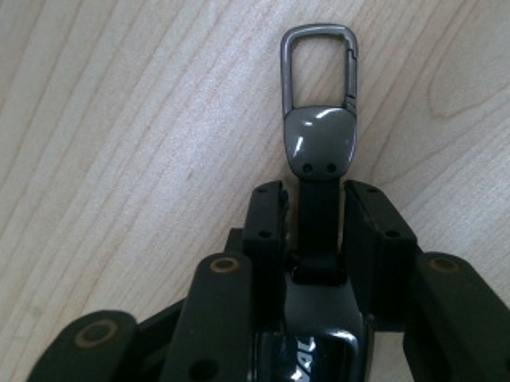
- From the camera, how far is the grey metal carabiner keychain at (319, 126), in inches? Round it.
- I'd estimate 3 inches.
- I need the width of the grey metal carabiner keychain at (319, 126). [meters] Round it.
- Maybe 0.02 meters.
